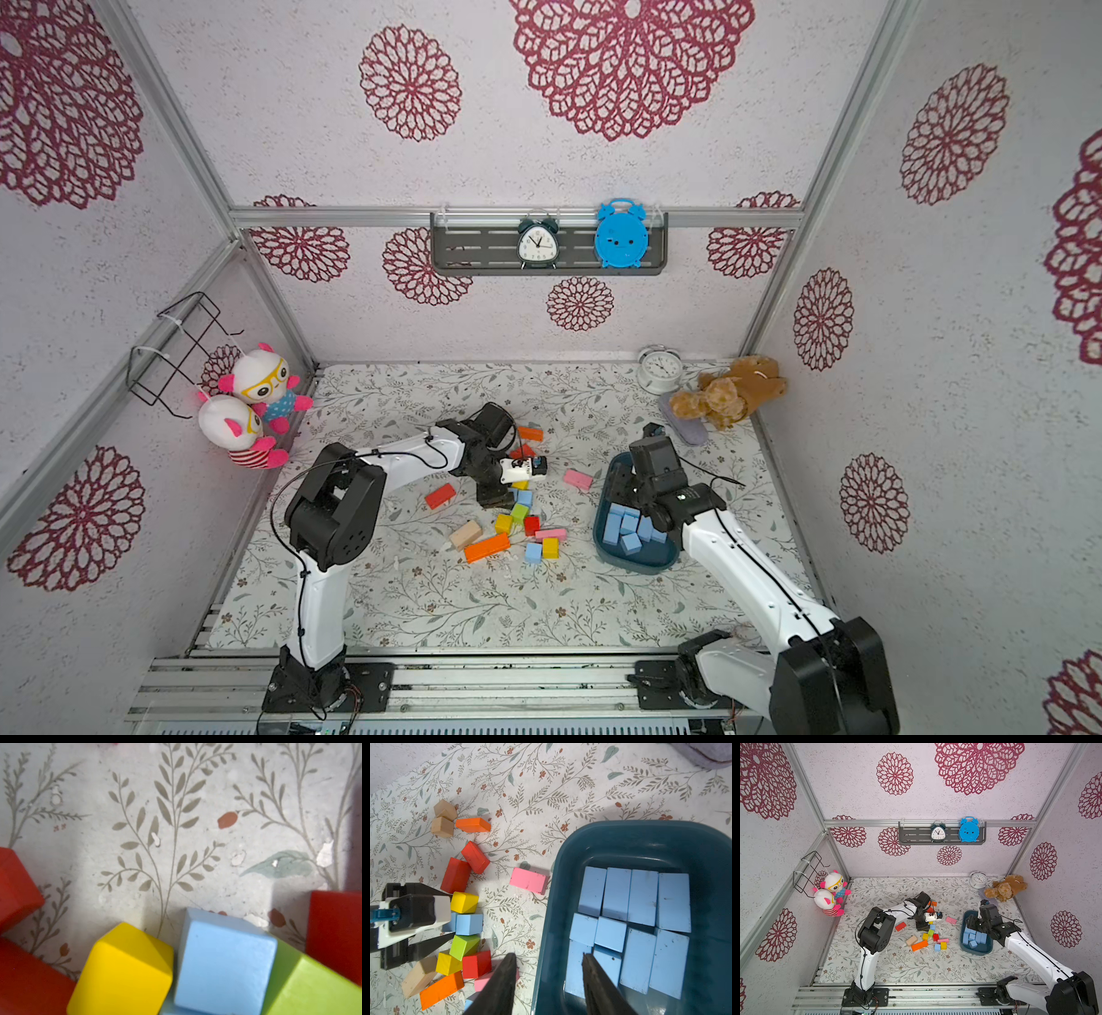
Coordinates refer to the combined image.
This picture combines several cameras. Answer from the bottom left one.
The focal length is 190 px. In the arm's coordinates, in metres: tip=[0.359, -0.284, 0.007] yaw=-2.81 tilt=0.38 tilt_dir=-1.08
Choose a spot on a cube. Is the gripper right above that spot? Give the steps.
Cube: pixel (222, 965)
Spot straight below the gripper: (175, 1006)
Error right in the image ≈ 0.018 m
Error up in the image ≈ 0.030 m
Image right, in the arm's axes = (cos(yaw), sin(yaw)) = (cos(-2.81), sin(-2.81)) = (-0.946, -0.326)
Image up, in the arm's axes = (-sin(yaw), cos(yaw)) = (0.326, -0.946)
Move = error right × image right + error up × image up = 0.018 × (-0.946, -0.326) + 0.030 × (0.326, -0.946) = (-0.007, -0.034) m
Target = tip + move = (0.359, -0.284) + (-0.007, -0.034) = (0.352, -0.318) m
Length of the move = √((-0.007)² + (-0.034)²) = 0.035 m
Lined up (within 0.02 m)? 0.035 ≥ 0.02, so no
